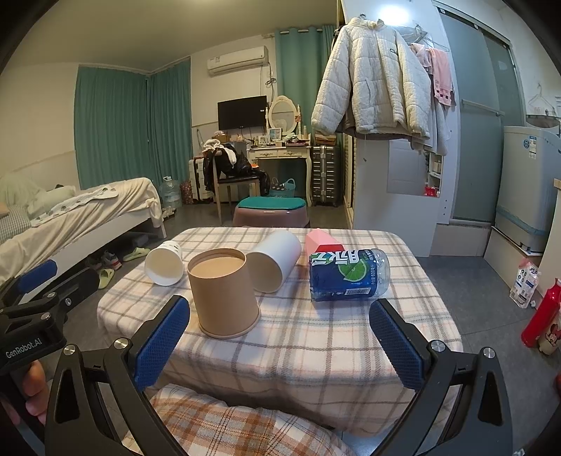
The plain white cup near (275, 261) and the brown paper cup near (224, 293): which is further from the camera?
The plain white cup
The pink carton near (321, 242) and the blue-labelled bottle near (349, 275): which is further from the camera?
The pink carton
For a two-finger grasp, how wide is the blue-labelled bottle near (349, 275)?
0.069 m
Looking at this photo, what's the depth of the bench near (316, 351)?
0.218 m
